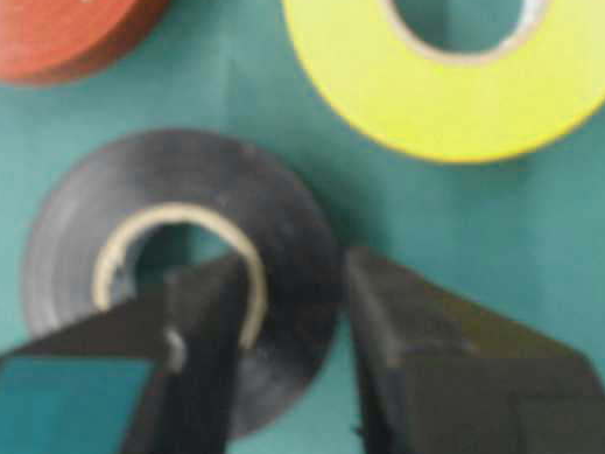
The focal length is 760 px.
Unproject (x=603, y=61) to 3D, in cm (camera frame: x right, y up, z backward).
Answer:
(6.1, 3.3, -15.3)

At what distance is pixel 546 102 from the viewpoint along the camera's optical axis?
15.4 centimetres

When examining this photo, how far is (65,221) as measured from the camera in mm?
162

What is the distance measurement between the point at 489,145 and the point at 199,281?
66 millimetres

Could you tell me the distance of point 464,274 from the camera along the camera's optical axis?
175 mm

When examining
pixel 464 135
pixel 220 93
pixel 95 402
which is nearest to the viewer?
pixel 95 402

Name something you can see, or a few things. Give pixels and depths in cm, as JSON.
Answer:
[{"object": "yellow roll", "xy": [464, 88], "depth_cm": 15.6}, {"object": "black roll", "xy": [69, 216], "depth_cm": 16.2}]

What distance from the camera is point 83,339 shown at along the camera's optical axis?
0.095 m

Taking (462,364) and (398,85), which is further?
(398,85)

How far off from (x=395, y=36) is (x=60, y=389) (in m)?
0.104

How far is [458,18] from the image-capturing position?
173 millimetres

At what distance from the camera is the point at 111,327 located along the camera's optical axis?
10.0 cm

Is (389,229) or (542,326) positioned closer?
(542,326)

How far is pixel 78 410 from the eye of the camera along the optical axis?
0.080 meters

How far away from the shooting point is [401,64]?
0.157m

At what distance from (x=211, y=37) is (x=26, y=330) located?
10.0 centimetres

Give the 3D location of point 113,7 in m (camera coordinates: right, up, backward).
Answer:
(-0.040, 0.046, -0.160)

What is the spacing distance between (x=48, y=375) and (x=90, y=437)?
10 millimetres
